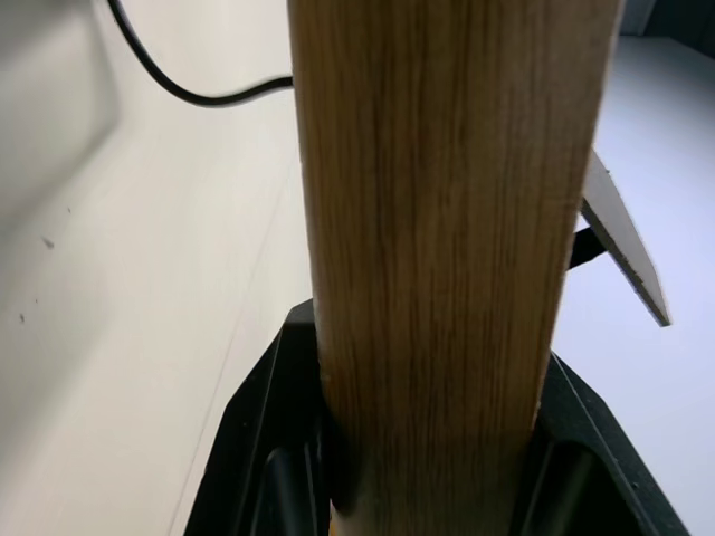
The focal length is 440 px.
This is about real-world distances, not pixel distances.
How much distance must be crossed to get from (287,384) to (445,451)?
25 mm

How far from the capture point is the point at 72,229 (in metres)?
0.190

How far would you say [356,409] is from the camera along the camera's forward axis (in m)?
0.062

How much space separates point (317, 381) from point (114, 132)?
20.5 cm

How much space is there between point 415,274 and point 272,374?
0.097 ft

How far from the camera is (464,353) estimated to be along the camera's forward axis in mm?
58

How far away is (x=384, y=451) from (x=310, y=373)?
1.6cm

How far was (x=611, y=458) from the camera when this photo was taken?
0.057 m

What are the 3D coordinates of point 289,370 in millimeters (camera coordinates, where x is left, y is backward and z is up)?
(10, -69, -16)

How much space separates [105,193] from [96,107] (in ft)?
0.130

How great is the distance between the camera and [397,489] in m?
0.067

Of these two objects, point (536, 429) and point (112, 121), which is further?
point (112, 121)

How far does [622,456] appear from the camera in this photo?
2.29 inches

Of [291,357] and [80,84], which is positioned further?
[80,84]

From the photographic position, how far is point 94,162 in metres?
0.202

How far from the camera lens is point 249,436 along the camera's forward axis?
5.9cm

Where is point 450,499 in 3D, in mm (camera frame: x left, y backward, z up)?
(-15, -66, -35)

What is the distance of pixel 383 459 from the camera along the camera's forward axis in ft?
0.212

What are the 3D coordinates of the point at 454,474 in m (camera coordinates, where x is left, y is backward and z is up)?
(-0.015, -0.064, -0.030)

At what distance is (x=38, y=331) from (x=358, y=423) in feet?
0.549
